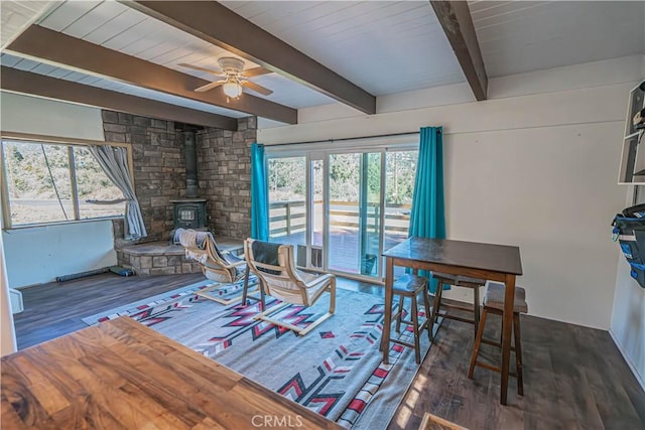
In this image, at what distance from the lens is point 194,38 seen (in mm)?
2443

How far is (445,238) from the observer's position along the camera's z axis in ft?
12.2

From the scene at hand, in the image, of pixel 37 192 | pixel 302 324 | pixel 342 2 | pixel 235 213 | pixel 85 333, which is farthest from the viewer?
pixel 235 213

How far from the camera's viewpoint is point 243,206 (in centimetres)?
571

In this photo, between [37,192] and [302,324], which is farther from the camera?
[37,192]

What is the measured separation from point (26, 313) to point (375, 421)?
399 centimetres

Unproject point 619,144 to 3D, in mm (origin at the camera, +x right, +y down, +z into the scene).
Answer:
(2805, -667, 2812)

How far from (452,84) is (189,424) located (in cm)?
391

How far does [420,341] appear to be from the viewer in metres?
2.75

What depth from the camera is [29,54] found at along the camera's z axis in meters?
2.28

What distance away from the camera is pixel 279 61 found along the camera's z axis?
8.02 ft

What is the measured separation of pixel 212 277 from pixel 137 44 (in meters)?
2.49

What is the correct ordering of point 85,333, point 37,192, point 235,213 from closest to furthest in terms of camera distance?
1. point 85,333
2. point 37,192
3. point 235,213

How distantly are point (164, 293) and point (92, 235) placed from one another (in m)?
1.98

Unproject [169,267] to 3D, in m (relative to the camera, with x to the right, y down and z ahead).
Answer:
(-2.45, 0.84, 4.78)

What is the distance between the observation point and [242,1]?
75.0 inches

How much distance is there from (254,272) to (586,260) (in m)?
3.38

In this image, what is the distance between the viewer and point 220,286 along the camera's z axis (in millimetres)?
4133

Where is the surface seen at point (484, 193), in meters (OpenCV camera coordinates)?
(1.89, -0.25, 3.47)

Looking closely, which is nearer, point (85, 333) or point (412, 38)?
point (85, 333)

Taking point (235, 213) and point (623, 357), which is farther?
point (235, 213)

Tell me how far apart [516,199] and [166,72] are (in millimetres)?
4003

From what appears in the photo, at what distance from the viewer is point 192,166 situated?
6.11 meters
